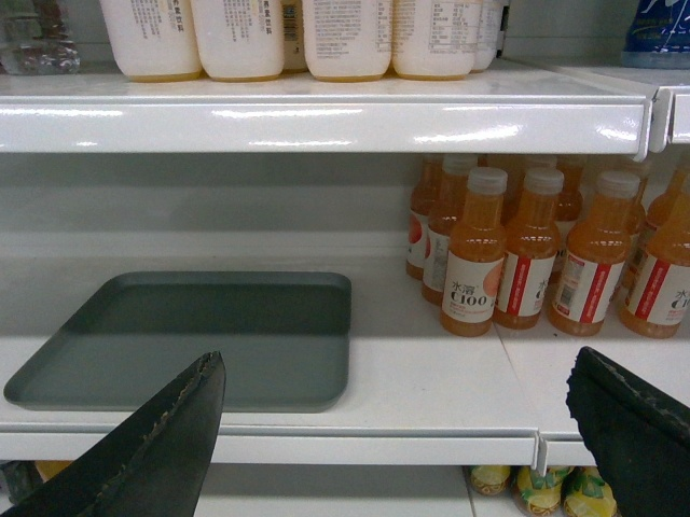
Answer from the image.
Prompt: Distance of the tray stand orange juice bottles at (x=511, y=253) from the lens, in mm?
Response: The tray stand orange juice bottles at (x=511, y=253) lies at roughly 487 mm from the camera.

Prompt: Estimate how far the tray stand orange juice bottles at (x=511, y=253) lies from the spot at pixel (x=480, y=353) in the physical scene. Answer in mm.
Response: The segment joining the spot at pixel (x=480, y=353) and the tray stand orange juice bottles at (x=511, y=253) has a length of 120 mm.

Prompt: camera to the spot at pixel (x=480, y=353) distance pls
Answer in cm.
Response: In this image, the depth of the spot at pixel (x=480, y=353) is roughly 48.9 cm.

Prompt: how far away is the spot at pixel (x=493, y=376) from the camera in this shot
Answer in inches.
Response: The camera is separated from the spot at pixel (x=493, y=376) by 18.1 in.

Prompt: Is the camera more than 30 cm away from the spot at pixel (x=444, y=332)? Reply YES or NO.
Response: YES.

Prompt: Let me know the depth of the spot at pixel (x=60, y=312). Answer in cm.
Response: From the lens, the spot at pixel (x=60, y=312) is about 56.9 cm away.

